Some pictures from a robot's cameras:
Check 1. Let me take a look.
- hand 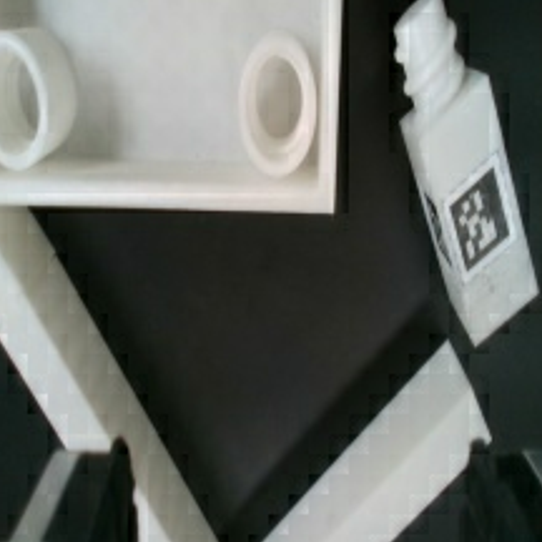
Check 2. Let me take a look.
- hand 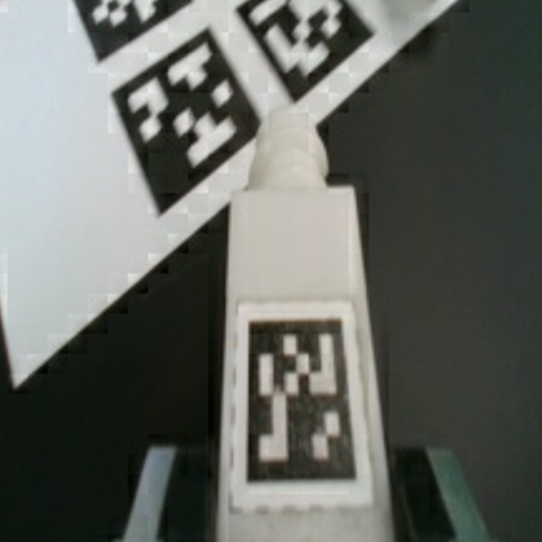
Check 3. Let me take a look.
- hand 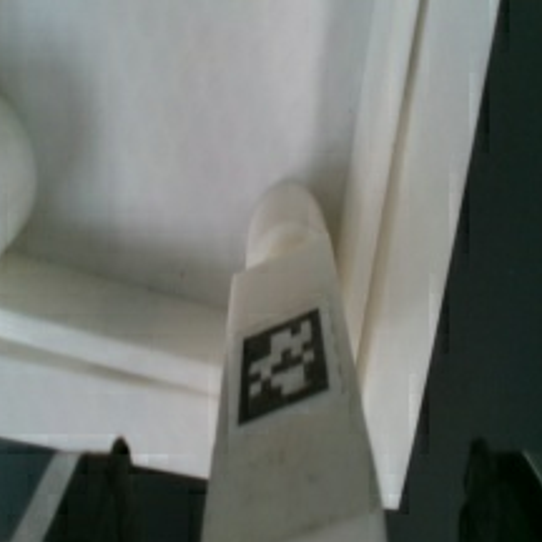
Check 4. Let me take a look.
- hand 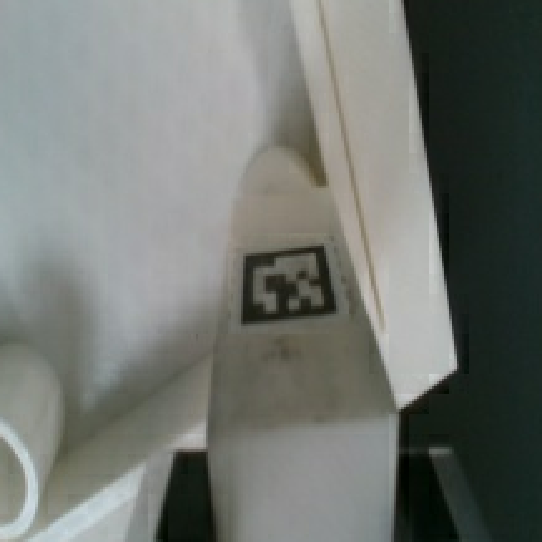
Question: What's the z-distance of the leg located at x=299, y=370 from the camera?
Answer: Roughly 7.3 cm

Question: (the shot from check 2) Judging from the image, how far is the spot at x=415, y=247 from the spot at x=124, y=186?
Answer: Roughly 10.7 cm

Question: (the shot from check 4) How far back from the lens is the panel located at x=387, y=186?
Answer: Roughly 12.4 cm

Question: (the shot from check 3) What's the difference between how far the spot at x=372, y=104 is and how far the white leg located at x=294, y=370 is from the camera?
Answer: Roughly 3.8 cm

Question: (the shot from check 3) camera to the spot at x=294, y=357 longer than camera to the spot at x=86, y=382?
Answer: No

